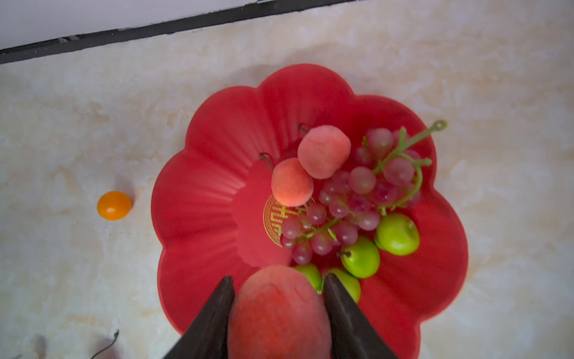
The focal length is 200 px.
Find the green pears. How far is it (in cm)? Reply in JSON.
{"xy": [360, 256], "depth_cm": 16.2}
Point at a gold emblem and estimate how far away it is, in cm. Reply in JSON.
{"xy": [273, 218], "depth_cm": 21.6}
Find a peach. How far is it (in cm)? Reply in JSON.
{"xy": [279, 313], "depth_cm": 7.4}
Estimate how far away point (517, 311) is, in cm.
16.5
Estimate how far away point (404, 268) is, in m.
0.16
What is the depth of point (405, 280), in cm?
15.3
